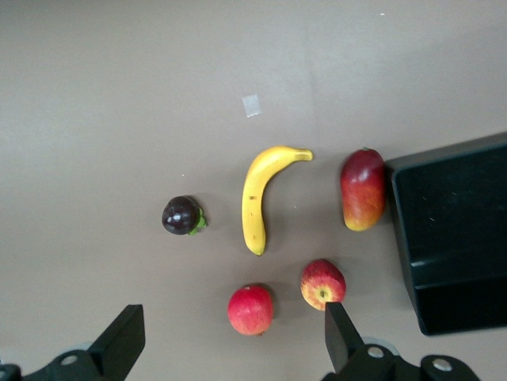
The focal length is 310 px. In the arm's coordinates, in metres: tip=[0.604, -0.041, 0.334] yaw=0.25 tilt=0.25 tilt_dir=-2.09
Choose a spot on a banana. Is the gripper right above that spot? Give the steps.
Banana: at (272, 160)
Spot straight below the gripper: (287, 176)
Gap right in the picture ≈ -0.020 m
Gap up in the picture ≈ 0.029 m
Picture right, in the arm's axes = (cos(yaw), sin(yaw)) = (cos(0.25), sin(0.25)) = (0.969, 0.247)
Picture up, in the arm's axes = (-sin(yaw), cos(yaw)) = (-0.247, 0.969)
Move = gap right × picture right + gap up × picture up = -0.020 × (0.969, 0.247) + 0.029 × (-0.247, 0.969) = (-0.027, 0.023) m
New position = tip + move = (0.604, -0.041) + (-0.027, 0.023) = (0.577, -0.018) m
Distance to move = √((-0.027)² + 0.023²) = 0.035 m
Lined up (within 0.02 m)? 0.035 ≥ 0.02, so no
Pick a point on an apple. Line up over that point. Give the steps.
Apple: at (322, 282)
Spot straight below the gripper: (287, 176)
Gap right in the picture ≈ 0.059 m
Gap up in the picture ≈ -0.147 m
Picture right, in the arm's axes = (cos(yaw), sin(yaw)) = (cos(0.25), sin(0.25)) = (0.969, 0.247)
Picture up, in the arm's axes = (-sin(yaw), cos(yaw)) = (-0.247, 0.969)
Move = gap right × picture right + gap up × picture up = 0.059 × (0.969, 0.247) + (-0.147) × (-0.247, 0.969) = (0.093, -0.128) m
New position = tip + move = (0.604, -0.041) + (0.093, -0.128) = (0.697, -0.169) m
Distance to move = √(0.093² + (-0.128)²) = 0.158 m
Already lined up (within 0.02 m)? 0.158 ≥ 0.02, so no
